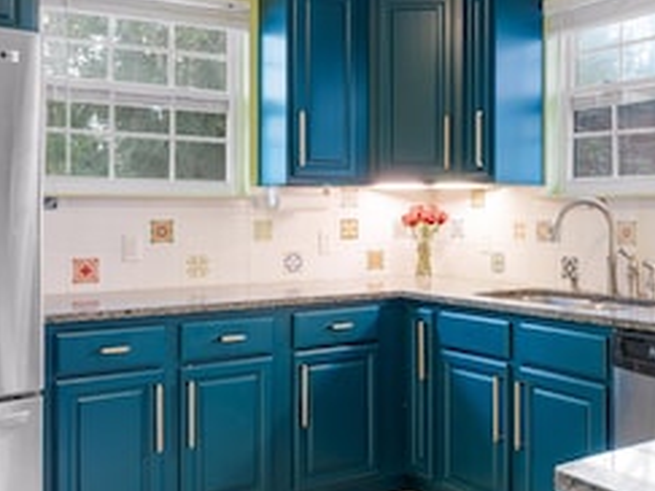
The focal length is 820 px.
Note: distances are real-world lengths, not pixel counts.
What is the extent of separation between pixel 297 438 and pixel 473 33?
73.7 inches

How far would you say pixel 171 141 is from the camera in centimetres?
367

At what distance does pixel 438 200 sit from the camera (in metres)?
4.19

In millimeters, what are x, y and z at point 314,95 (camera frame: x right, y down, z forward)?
(-45, -655, 3596)

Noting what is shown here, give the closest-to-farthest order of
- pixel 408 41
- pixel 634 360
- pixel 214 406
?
pixel 634 360 → pixel 214 406 → pixel 408 41

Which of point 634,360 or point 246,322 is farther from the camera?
point 246,322

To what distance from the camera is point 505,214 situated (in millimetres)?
3802

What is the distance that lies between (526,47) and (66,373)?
231 cm

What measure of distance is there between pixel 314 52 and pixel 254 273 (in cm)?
103

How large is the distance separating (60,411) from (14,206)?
0.74m

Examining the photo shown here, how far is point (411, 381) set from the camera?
3.41 m

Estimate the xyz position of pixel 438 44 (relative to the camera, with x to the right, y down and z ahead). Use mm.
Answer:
(506, -903, 3630)

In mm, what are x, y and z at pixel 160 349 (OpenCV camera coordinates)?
(-570, 362, 2975)

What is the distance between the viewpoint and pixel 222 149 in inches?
149

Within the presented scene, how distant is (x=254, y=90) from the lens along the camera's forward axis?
3.79 metres

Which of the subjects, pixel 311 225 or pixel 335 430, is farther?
pixel 311 225

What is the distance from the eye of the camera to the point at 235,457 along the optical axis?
312 cm

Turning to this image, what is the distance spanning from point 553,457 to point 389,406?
0.84 metres

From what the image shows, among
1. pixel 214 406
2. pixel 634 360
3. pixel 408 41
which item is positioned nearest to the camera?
pixel 634 360

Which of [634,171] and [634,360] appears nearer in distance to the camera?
[634,360]

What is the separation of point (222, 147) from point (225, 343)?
106cm

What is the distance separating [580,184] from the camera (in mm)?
3452

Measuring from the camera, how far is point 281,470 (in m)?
3.21
